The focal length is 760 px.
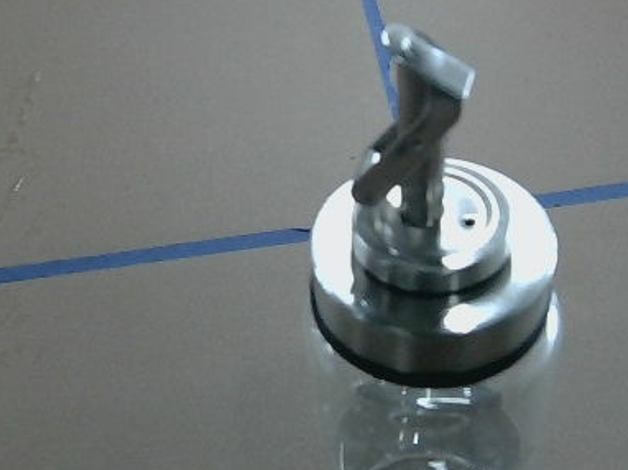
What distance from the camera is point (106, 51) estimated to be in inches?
20.20

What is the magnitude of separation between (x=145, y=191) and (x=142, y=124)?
6.0 cm

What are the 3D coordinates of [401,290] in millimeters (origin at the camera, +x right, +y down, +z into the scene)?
(17, 11, 145)

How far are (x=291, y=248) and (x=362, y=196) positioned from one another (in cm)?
23.6

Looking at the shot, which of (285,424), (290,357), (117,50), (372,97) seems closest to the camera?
(285,424)

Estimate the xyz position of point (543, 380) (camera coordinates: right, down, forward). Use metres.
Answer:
(0.051, 0.032, 0.167)

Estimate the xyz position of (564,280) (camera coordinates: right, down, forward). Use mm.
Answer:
(118, 21, 353)

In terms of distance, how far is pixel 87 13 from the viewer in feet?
1.797

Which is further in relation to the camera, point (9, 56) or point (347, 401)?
point (9, 56)

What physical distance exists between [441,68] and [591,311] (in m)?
0.246

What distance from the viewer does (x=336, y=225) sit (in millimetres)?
159

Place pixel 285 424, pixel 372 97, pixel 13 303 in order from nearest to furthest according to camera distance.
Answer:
pixel 285 424 → pixel 13 303 → pixel 372 97

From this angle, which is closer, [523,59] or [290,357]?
[290,357]

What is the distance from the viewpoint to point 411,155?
0.134 metres

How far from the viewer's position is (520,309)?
0.143m

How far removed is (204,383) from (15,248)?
135 mm

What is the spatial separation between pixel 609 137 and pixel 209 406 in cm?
26.3

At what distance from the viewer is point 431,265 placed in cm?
14.2

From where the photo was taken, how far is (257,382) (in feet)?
1.079

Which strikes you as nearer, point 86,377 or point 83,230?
point 86,377

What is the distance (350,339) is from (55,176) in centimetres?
32.2

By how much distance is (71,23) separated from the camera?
0.541 metres

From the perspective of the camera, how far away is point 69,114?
469 mm
